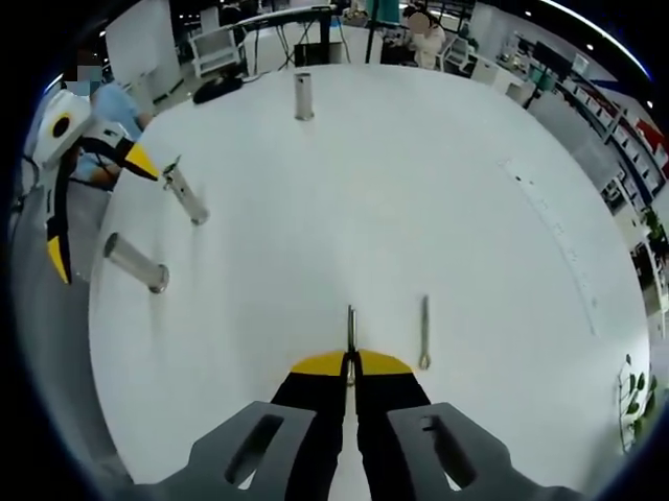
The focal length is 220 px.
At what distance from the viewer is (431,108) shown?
0.30 m

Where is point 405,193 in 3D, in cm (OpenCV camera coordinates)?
(5.5, -5.6, 19.5)

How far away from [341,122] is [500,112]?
0.47 metres

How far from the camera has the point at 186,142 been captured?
229 mm

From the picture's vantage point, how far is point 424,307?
0.484ft

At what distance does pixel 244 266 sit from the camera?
153 mm

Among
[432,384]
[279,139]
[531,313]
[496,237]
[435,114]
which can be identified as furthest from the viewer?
[435,114]

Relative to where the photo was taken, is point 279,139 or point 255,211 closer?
point 255,211

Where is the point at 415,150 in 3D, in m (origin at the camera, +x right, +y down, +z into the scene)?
(0.082, -0.121, 0.230)

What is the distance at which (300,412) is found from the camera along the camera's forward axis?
0.177 feet

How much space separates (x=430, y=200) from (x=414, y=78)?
0.43m

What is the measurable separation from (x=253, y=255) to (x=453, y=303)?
0.507 feet

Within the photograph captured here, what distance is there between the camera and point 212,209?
175 millimetres

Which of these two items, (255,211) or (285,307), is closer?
(285,307)

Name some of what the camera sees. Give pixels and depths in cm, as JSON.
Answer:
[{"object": "spare cotter pin", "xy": [425, 332], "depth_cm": 13.9}]

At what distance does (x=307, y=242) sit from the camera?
0.541 feet

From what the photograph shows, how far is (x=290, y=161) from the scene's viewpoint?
20.7 cm

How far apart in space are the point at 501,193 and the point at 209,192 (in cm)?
32.5
